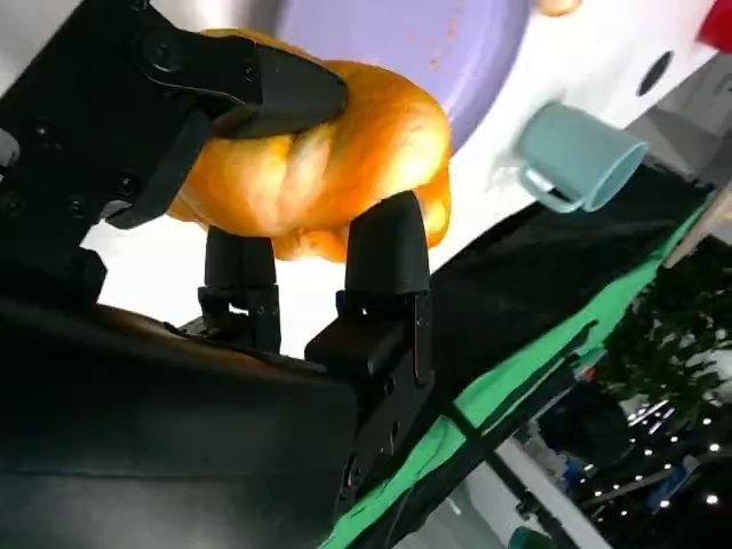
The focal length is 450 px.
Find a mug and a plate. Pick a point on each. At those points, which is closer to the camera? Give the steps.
Mug: at (578, 154), depth ≈ 40.3 cm
Plate: at (458, 47), depth ≈ 29.1 cm
Comparison: 29.1 < 40.3
Closer: plate
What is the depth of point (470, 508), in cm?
144.0
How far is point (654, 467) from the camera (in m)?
4.477
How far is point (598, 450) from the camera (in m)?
3.070
